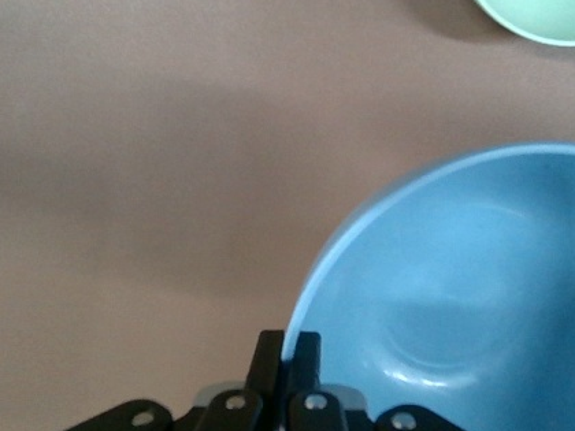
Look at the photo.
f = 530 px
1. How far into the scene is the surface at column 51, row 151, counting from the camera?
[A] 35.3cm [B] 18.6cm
[A] 35.3cm
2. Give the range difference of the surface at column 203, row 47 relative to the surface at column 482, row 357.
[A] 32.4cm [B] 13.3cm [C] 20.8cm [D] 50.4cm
[B] 13.3cm
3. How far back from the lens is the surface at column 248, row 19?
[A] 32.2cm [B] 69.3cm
[A] 32.2cm
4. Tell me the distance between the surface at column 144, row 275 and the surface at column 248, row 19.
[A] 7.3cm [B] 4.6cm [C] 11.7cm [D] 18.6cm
[D] 18.6cm
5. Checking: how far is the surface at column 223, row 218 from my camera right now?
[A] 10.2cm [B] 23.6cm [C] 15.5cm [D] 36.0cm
[D] 36.0cm
